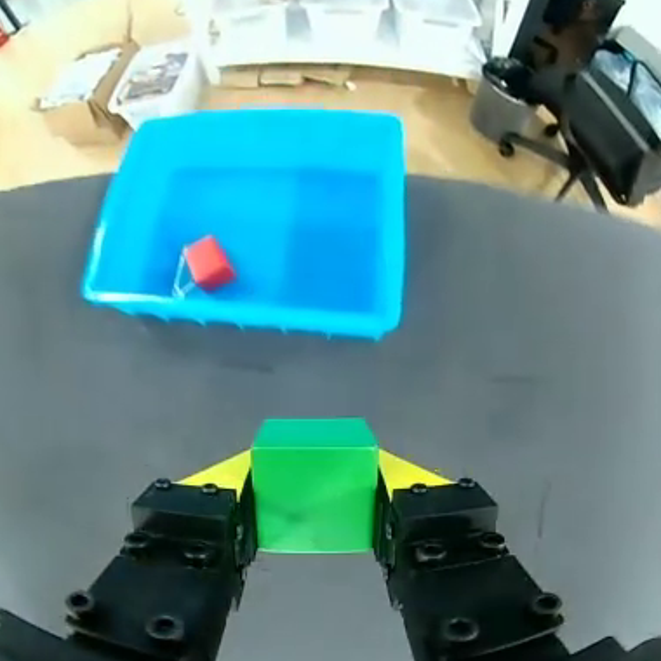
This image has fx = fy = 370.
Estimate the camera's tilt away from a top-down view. 12°
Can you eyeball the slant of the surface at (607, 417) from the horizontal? 0°
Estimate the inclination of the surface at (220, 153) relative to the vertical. 5°
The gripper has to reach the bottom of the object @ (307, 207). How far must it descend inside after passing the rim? 7 centimeters
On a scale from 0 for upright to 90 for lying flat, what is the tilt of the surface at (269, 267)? 89°
